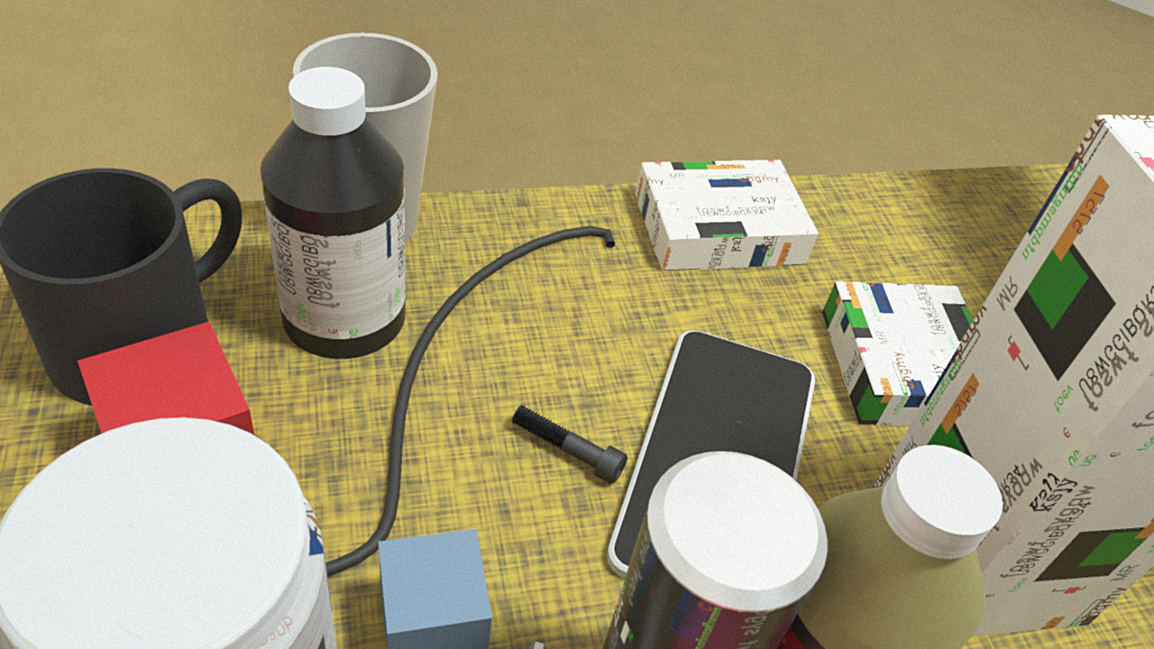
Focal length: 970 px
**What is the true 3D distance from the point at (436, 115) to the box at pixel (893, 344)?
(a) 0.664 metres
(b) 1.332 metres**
(b) 1.332 metres

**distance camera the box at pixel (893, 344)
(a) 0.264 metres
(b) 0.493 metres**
(b) 0.493 metres

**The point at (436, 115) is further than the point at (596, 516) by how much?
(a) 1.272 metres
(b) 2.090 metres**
(a) 1.272 metres

